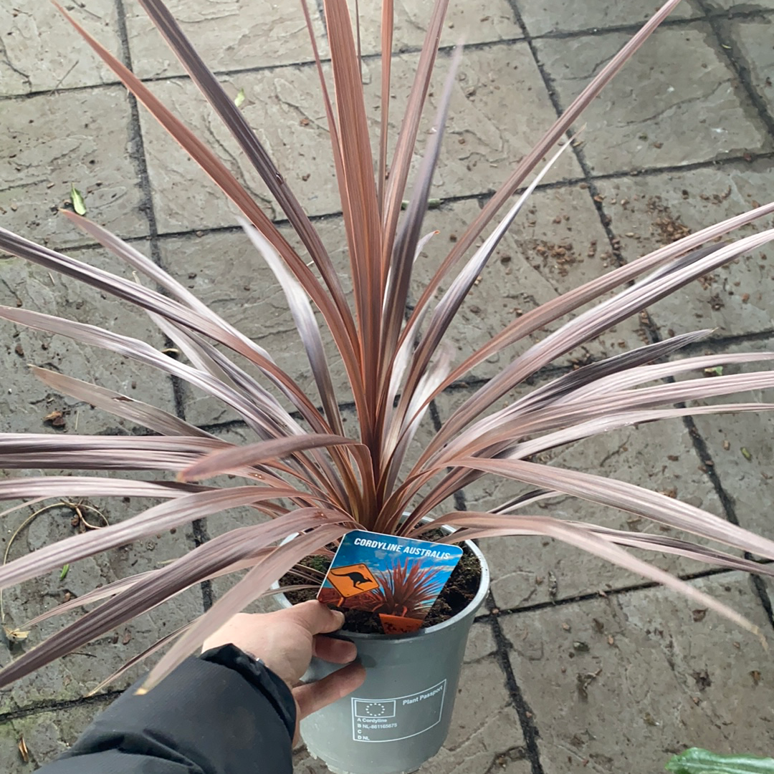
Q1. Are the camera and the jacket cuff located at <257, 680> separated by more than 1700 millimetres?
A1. No

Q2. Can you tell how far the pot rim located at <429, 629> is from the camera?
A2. 893 millimetres from the camera.

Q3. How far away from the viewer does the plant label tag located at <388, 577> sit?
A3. The plant label tag located at <388, 577> sits about 854 millimetres away.

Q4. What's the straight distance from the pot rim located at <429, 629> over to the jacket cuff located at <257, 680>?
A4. It comes to 137 millimetres.

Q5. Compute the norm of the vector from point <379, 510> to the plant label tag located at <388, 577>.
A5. approx 77 millimetres

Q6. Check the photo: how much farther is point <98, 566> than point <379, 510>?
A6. Around 363 millimetres, I think.

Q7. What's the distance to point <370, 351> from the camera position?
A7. Approximately 844 millimetres.

